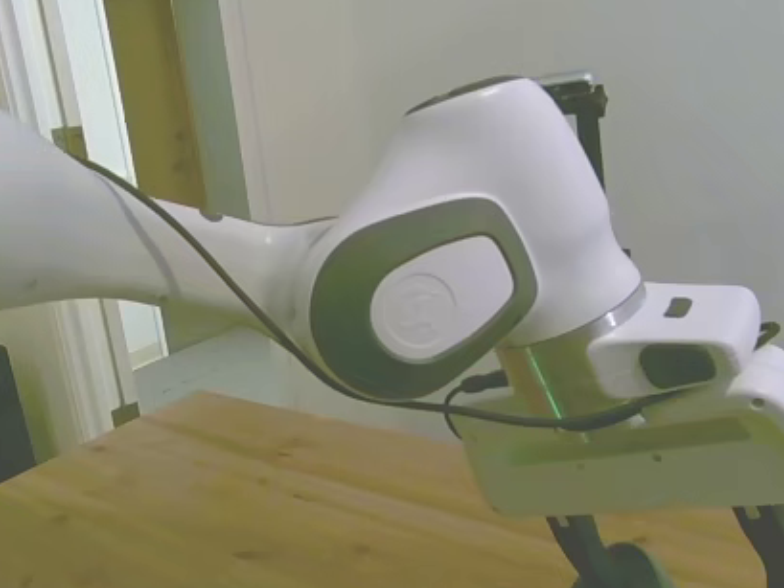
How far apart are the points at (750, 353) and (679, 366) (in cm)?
3.0
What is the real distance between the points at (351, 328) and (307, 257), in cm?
4.6
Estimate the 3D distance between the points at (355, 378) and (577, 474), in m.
0.17
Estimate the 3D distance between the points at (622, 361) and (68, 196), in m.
0.28
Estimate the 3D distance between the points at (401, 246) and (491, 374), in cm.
15.4
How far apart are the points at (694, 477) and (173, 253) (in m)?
0.30
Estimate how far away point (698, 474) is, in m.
0.39
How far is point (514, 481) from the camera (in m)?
0.46
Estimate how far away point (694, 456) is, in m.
0.39
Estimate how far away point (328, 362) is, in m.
0.35
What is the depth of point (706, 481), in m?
0.39
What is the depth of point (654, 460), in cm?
40.2
